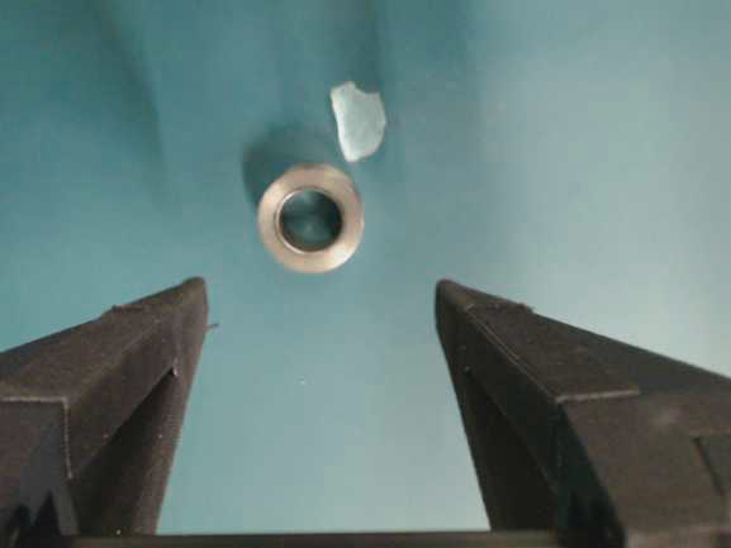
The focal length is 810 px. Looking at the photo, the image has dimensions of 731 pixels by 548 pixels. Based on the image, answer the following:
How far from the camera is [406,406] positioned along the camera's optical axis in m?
0.206

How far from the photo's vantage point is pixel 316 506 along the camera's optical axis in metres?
0.215

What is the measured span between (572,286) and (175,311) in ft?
0.334

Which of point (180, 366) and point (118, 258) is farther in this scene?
point (118, 258)

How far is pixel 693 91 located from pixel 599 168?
2.6 centimetres

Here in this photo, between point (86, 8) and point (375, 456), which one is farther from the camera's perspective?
point (375, 456)

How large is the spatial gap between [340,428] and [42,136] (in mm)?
102

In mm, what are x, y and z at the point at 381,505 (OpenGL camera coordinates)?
(4, -61, -214)

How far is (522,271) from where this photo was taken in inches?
7.65

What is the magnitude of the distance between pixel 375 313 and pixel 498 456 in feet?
0.245

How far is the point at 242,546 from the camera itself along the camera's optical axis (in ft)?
0.245

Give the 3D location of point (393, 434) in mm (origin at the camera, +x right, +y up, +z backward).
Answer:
(7, -41, -208)

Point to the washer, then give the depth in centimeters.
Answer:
(311, 218), 19.1 centimeters

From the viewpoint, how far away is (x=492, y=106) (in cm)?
18.3

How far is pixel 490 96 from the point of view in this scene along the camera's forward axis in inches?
7.18

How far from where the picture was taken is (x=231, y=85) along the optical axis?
18.2 centimetres

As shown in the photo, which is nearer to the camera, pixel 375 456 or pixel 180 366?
pixel 180 366

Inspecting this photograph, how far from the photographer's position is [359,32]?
0.178 meters
